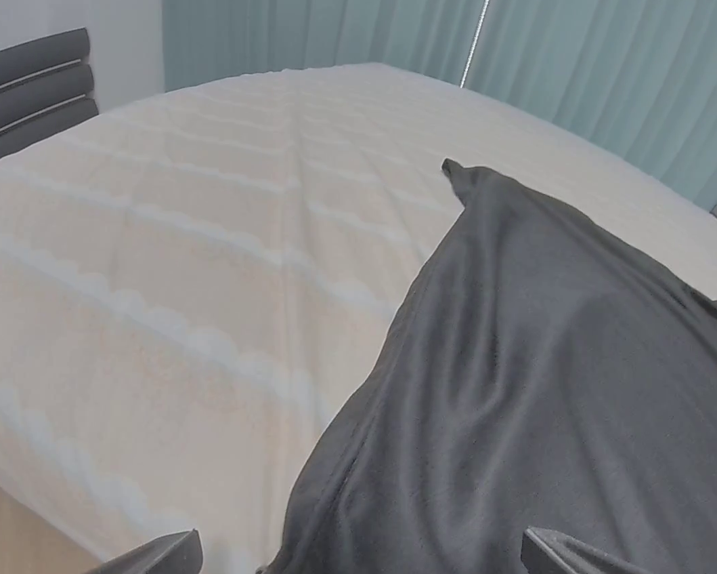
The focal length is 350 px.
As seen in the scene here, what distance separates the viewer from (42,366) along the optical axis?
12.6 cm

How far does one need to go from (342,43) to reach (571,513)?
181.4 cm

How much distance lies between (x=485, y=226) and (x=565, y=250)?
8.7 centimetres

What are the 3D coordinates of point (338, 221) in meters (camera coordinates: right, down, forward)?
(-0.014, -0.046, 0.252)

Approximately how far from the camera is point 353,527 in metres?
0.099

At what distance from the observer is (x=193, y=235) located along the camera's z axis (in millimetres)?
212

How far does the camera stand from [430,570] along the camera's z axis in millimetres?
91

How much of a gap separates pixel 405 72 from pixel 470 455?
1.321 meters

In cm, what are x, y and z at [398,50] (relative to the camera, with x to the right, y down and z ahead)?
(16.7, -102.8, 141.7)

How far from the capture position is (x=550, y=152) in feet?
2.108

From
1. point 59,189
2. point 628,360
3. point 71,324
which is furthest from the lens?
point 59,189

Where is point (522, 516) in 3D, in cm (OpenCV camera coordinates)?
(6.5, 8.5, 10.8)

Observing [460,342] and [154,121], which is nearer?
[460,342]

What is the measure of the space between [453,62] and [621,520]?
5.451 ft

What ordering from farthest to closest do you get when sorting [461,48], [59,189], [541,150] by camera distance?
[461,48] > [541,150] > [59,189]

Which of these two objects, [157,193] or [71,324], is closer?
[71,324]

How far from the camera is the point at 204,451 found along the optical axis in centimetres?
11.6

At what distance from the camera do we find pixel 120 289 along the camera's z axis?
169 mm

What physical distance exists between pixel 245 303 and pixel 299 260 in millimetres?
47

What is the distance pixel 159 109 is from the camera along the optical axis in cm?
42.1

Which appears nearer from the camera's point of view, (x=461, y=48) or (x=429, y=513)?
(x=429, y=513)

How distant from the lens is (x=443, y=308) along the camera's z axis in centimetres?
18.9

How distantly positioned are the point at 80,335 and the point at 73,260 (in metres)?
0.066
